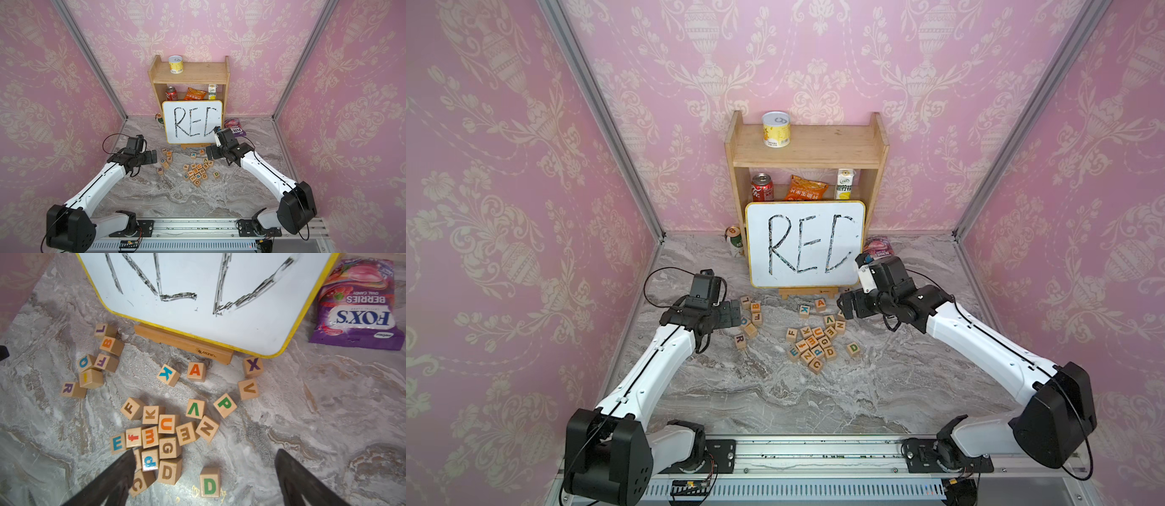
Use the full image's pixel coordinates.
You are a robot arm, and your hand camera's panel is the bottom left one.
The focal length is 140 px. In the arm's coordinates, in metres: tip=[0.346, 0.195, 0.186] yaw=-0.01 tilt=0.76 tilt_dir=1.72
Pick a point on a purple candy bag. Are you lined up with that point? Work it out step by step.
Purple candy bag: pixel (356, 303)
Going straight down, the gripper lands at: (217, 435)
Offset right in the picture ≈ 0.236 m
Offset up in the picture ≈ 0.200 m
Picture right, in the arm's axes = (cos(yaw), sin(yaw)) = (cos(-0.01), sin(-0.01)) = (1.000, -0.010)
Picture up, in the arm's axes = (-sin(yaw), cos(yaw)) = (0.010, 1.000)
Move = offset right · picture right + offset up · picture up = 0.236 · (1.000, -0.010) + 0.200 · (0.010, 1.000) = (0.238, 0.198) m
Target = tip + move = (0.346, 0.195) + (0.238, 0.198) = (0.584, 0.393) m
Length of the move = √(0.238² + 0.198²) = 0.310 m
Lined up (within 0.02 m)? 0.310 ≥ 0.02, so no
